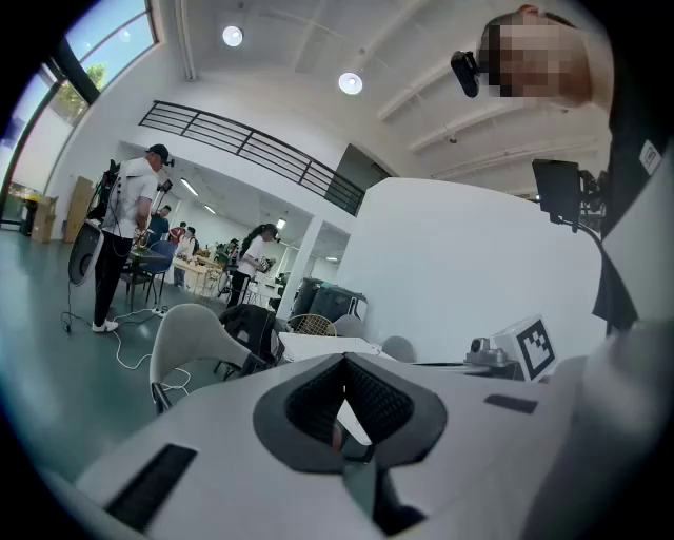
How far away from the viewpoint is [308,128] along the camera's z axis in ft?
10.502

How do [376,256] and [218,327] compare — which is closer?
[218,327]

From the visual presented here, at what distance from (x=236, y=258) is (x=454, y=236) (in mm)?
2464

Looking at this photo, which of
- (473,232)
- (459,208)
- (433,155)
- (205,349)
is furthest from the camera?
(433,155)

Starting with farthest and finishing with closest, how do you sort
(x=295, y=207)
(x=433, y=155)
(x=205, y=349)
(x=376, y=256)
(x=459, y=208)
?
(x=433, y=155) > (x=295, y=207) > (x=376, y=256) > (x=459, y=208) > (x=205, y=349)

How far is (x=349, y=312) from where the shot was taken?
2.003 metres

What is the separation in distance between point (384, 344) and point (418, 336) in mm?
360

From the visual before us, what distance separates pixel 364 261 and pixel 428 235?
1.249 m

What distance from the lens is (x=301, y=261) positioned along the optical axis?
3401 mm

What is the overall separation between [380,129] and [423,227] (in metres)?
4.119

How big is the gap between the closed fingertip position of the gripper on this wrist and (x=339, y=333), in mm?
1715

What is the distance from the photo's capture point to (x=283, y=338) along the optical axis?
2.570 ft

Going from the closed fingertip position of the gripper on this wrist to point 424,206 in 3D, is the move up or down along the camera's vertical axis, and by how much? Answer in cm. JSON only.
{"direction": "up", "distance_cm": 100.0}

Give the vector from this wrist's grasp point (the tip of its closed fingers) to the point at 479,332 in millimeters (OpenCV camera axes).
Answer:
(1126, 440, 888)

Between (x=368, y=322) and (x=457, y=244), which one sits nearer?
(x=457, y=244)

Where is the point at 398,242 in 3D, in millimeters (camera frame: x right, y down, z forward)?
(862, -448, 2247)

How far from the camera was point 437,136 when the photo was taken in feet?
10.412

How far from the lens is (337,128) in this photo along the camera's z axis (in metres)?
3.518

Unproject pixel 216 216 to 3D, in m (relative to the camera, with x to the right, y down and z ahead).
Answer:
(-4.665, -2.091, 4.889)

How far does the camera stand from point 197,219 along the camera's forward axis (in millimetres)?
4557

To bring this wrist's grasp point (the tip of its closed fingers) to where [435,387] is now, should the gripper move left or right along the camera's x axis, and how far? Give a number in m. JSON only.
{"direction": "right", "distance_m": 0.035}

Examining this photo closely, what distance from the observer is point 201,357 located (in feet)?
1.834

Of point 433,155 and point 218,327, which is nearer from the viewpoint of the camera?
point 218,327

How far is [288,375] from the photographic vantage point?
73 millimetres

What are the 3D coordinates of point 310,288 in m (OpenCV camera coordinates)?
(-0.530, 0.285, 2.730)

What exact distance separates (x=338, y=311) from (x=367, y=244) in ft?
5.138

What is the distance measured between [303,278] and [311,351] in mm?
2333
